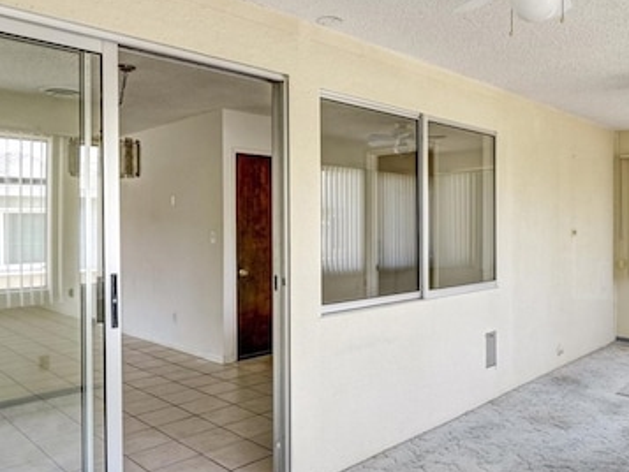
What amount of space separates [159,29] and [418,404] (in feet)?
8.91

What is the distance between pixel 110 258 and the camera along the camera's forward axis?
7.79 ft

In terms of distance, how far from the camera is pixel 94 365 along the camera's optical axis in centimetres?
236

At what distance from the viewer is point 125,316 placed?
703 cm

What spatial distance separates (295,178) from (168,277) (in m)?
3.80

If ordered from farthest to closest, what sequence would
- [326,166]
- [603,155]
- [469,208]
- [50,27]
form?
1. [603,155]
2. [469,208]
3. [326,166]
4. [50,27]

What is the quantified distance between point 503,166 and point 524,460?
2.28 metres

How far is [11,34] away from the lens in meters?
2.14

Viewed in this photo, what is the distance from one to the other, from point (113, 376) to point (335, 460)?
4.55 ft

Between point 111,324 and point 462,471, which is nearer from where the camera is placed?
point 111,324

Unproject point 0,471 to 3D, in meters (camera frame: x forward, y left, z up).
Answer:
(2.28, 1.21, -0.92)

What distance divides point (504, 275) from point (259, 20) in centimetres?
283

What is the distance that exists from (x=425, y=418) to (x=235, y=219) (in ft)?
9.52

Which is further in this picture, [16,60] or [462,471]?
[462,471]

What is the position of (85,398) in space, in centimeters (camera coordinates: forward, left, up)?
(235, 93, -67)

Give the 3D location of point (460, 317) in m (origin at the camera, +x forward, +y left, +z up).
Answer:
(3.89, -1.11, -0.61)

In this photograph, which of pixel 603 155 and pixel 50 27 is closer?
pixel 50 27

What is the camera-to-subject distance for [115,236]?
2.38 meters

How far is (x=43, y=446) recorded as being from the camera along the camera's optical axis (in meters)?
2.33

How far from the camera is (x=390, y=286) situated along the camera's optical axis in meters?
3.52

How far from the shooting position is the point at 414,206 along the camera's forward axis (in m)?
3.70

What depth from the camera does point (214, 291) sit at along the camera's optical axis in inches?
221

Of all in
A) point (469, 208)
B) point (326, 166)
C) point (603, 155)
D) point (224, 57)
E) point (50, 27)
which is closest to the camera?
point (50, 27)
